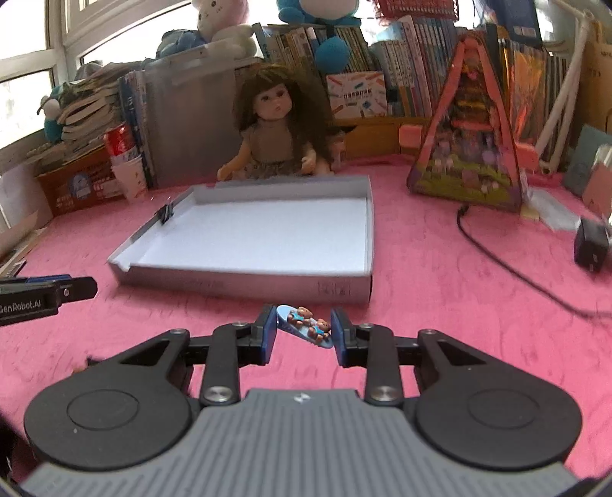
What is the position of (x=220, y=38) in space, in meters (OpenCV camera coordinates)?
(-0.188, -0.474, 0.515)

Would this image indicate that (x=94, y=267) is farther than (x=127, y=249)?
Yes

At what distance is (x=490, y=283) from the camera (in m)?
0.232

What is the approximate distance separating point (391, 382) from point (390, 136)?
562mm

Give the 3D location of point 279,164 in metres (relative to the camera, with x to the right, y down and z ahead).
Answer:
(-0.042, -0.145, 0.512)

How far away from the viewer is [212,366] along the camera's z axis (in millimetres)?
68

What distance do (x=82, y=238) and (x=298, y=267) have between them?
0.464 meters

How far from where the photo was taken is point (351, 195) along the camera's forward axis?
0.418 metres

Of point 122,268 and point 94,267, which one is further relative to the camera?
point 94,267

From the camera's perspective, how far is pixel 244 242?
1.148 ft

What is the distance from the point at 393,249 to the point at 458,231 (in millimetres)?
94

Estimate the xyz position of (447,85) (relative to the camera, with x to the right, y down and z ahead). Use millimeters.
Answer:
(192, -209, 299)

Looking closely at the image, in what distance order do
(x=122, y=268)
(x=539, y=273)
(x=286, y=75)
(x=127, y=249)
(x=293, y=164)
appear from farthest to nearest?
(x=293, y=164) → (x=286, y=75) → (x=127, y=249) → (x=122, y=268) → (x=539, y=273)

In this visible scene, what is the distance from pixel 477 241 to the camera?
285 mm

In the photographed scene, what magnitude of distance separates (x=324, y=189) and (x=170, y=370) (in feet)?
1.261

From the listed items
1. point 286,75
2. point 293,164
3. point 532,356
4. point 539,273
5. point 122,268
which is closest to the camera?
point 532,356

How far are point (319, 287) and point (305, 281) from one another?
0.013 metres

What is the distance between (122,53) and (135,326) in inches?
35.08

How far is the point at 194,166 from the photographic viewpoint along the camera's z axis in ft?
1.946

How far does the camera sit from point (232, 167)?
1.633 feet

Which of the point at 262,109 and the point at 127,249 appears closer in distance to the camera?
the point at 127,249

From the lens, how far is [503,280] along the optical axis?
0.232 meters

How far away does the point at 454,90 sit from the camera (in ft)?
0.982
